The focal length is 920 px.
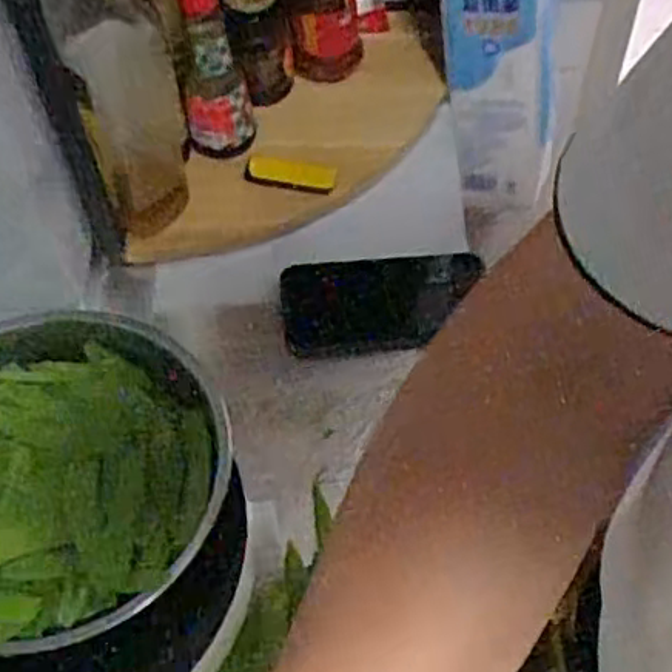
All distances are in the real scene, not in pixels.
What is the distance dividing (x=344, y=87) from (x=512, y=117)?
16.6 centimetres

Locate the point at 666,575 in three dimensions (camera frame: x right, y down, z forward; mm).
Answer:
(123, 89, 331)

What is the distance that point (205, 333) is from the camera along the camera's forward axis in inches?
28.17

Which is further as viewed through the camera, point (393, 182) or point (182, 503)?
point (393, 182)

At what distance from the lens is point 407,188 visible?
864 millimetres

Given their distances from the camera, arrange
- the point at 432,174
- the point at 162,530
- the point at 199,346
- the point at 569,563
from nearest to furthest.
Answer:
the point at 569,563, the point at 162,530, the point at 199,346, the point at 432,174

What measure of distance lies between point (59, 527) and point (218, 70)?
0.39 metres

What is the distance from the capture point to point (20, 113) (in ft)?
2.14

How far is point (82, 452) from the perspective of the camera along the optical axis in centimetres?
55.9

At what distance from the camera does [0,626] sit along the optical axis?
498mm

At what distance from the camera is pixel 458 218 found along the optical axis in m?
0.91

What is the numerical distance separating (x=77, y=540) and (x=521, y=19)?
0.56 meters

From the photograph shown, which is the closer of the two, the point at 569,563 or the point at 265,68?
the point at 569,563

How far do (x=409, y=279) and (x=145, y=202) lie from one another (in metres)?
0.21

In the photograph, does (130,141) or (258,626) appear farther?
(130,141)

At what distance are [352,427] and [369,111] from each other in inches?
12.05

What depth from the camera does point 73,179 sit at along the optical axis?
0.70 m

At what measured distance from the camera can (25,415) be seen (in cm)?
56.8

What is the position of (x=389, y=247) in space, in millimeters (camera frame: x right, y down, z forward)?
(52, -84, 888)

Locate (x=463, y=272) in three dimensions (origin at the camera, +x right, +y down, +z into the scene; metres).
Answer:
(0.102, -0.051, 0.735)

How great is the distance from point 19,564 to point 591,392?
337 mm

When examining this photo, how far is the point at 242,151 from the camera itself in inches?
31.58

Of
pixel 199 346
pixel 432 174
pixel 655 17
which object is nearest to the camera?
pixel 199 346
